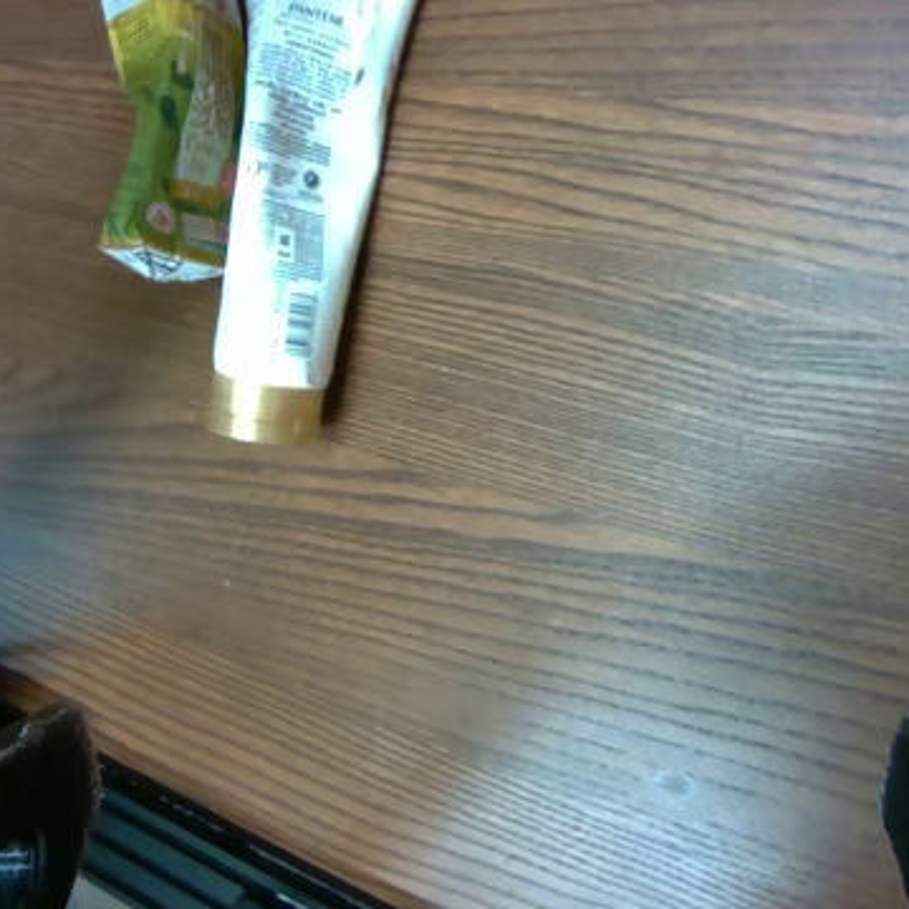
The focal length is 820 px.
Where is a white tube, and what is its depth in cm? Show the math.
Location: (321, 41)
Endpoints: (233, 211), (364, 224)
Size in the image = sqrt((364 - 233)**2 + (224 - 211)**2) = 132 px
Actual size ~ 5.4 cm
Distance from the camera = focal length * actual size / size in the image = 820 * 5.4 / 132 = 33.5 cm
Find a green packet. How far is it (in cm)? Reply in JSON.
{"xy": [175, 210], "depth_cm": 35.9}
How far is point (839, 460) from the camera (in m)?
0.29
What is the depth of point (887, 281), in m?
0.28
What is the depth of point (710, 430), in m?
0.31
